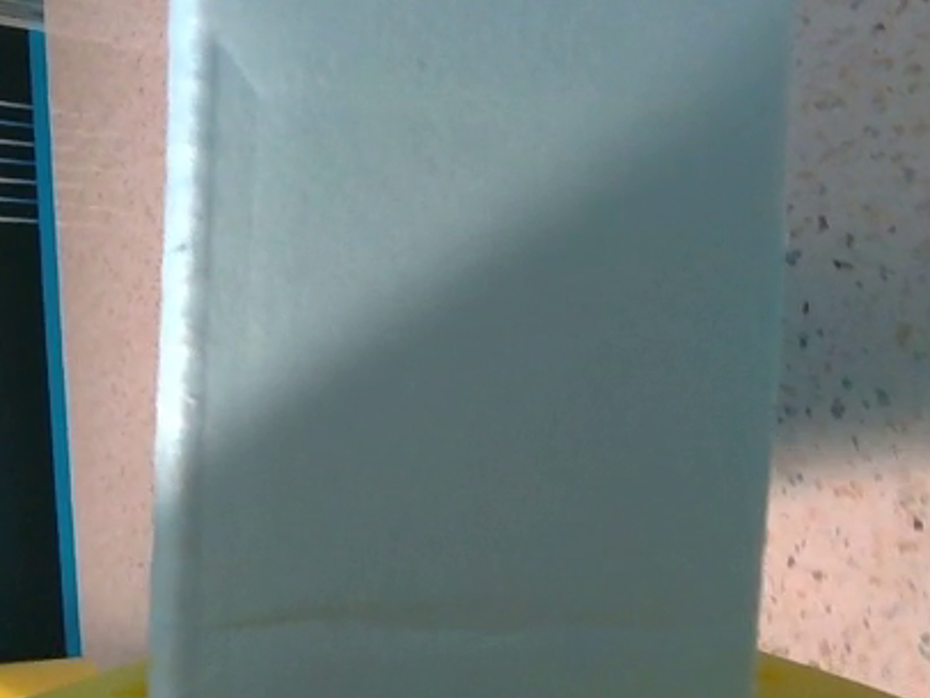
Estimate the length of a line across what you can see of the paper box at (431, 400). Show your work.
Real size ≈ 4.0 cm
Edge pixels: (160, 393), (773, 411)
Size in pixels = √((773 − 160)² + (411 − 393)²) = 613 px
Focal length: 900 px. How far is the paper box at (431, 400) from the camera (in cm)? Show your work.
Depth = focal length × real size / size in pixels = 900 × 4.0 / 613 = 5.9 cm
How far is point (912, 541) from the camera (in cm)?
17.6
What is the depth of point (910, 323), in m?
0.176
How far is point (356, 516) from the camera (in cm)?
5.8
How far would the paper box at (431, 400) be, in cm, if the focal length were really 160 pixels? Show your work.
Depth = focal length × real size / size in pixels = 160 × 4.0 / 613 = 1.0 cm
